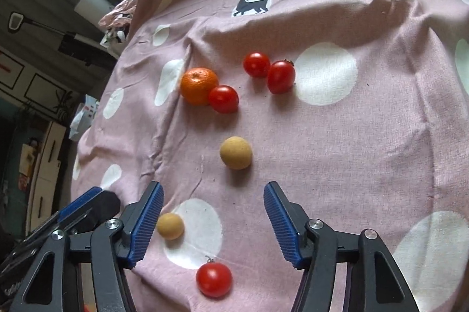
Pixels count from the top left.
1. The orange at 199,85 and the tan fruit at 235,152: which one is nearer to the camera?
tan fruit
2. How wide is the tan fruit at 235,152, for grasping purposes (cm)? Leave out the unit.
2.7
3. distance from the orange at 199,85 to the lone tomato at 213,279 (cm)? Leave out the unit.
17.5
